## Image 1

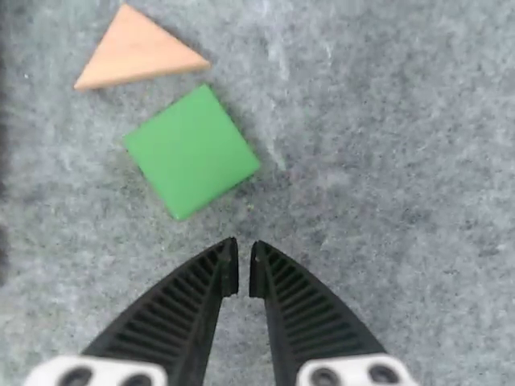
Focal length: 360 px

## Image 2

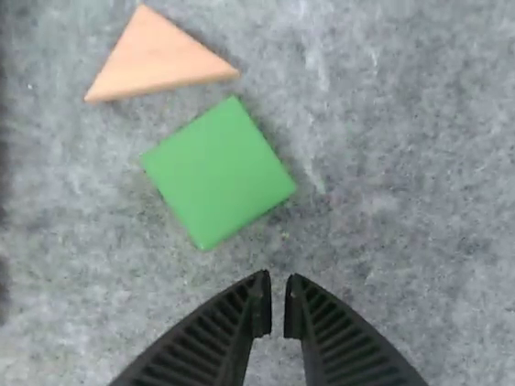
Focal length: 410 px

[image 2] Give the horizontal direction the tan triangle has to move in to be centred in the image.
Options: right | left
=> right
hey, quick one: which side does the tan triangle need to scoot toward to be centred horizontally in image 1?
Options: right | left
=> right
